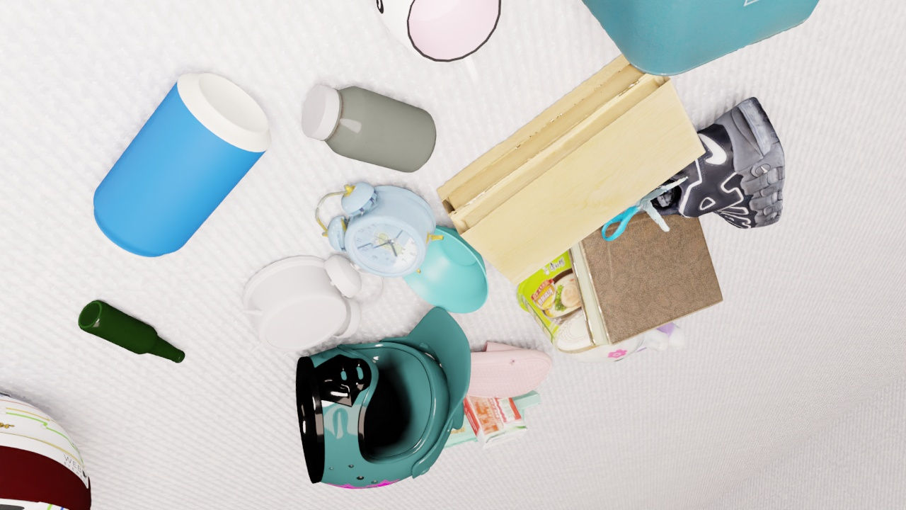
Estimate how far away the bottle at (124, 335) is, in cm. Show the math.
Edge pixels: (81, 311), (184, 356)
Actual size ≈ 11.7 cm
Apparent size = √((184 - 81)² + (356 - 311)²) = 112 px
Focal length ≈ 650 px
Distance = focal length × actual size / apparent size = 650 × 11.7 / 112 = 67.9 cm
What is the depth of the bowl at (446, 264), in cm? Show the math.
Edge pixels: (425, 257), (487, 297)
Actual size ≈ 8.4 cm
Apparent size = √((487 - 425)² + (297 - 257)²) = 74 px
Distance = focal length × actual size / apparent size = 650 × 8.4 / 74 = 73.8 cm
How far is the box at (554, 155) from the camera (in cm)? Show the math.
Edge pixels: (467, 242), (676, 90)
Actual size ≈ 27.0 cm
Apparent size = √((676 - 467)² + (242 - 90)²) = 258 px
Distance = focal length × actual size / apparent size = 650 × 27.0 / 258 = 68.0 cm
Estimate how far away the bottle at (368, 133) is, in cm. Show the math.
Edge pixels: (303, 105), (434, 149)
Actual size ≈ 11.8 cm
Apparent size = √((434 - 303)² + (149 - 105)²) = 138 px
Distance = focal length × actual size / apparent size = 650 × 11.8 / 138 = 55.6 cm
